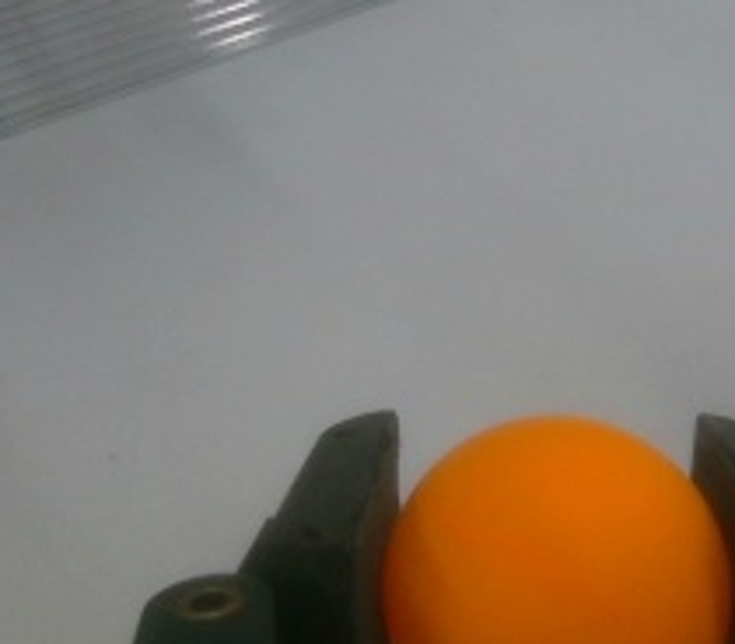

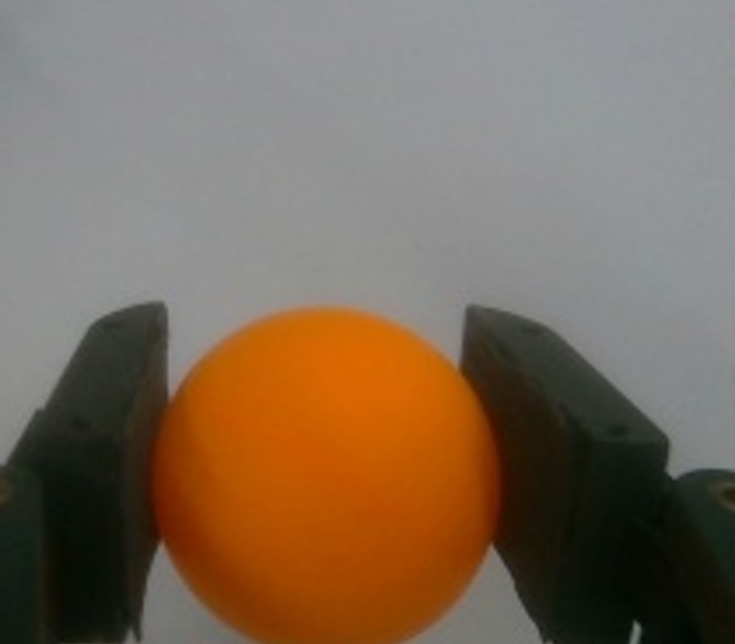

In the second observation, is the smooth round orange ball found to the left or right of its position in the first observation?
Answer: left
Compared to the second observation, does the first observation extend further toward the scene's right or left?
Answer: left
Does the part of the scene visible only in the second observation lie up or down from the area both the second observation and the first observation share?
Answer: down
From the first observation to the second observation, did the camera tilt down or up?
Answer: down
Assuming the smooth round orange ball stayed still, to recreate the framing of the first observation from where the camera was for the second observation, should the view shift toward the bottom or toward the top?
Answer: toward the top
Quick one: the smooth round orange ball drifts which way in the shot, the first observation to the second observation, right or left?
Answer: left
